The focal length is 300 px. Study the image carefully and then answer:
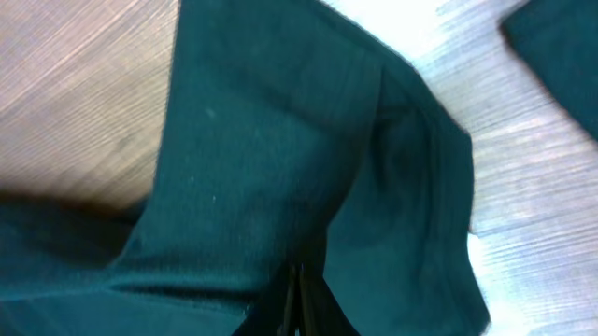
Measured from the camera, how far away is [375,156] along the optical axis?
24.4 cm

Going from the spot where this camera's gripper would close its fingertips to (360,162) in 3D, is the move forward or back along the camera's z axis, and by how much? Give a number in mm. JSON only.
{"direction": "forward", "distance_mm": 150}

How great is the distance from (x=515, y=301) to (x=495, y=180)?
10.4 cm

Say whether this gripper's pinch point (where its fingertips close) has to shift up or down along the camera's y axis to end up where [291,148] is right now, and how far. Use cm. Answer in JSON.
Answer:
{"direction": "up", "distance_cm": 4.9}

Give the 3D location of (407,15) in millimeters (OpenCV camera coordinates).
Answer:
(80, -108, 215)

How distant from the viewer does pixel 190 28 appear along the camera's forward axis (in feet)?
0.839

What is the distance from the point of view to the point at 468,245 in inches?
9.49

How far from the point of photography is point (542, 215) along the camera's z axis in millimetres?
222

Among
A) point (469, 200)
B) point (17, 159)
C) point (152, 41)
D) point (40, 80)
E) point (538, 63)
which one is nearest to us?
point (538, 63)

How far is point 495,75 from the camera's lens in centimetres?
20.9

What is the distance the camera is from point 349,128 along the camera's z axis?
0.240 meters

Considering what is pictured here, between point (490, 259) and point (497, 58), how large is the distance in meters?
0.153

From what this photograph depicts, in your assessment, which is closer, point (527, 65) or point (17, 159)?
point (527, 65)

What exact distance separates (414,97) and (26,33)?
15.14 inches

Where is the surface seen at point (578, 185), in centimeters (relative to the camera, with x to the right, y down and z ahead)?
(19.9, 1.3, 21.1)

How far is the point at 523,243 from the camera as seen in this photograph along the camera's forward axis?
23.0cm

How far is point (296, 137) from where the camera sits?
0.784 feet

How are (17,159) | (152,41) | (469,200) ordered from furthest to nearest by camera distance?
1. (17,159)
2. (152,41)
3. (469,200)

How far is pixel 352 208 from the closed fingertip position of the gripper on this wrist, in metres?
0.162

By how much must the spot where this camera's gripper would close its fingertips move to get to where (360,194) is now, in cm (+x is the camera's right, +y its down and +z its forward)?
(5.3, -1.2, 15.4)

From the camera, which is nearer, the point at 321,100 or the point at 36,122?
the point at 321,100

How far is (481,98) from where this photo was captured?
0.215m

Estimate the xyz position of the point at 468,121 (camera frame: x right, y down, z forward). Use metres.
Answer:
(0.126, -0.033, 0.220)

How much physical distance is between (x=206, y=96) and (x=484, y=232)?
248 millimetres

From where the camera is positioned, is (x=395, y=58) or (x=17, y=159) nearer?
(x=395, y=58)

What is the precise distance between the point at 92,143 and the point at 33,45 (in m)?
0.115

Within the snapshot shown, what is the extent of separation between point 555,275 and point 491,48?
0.586ft
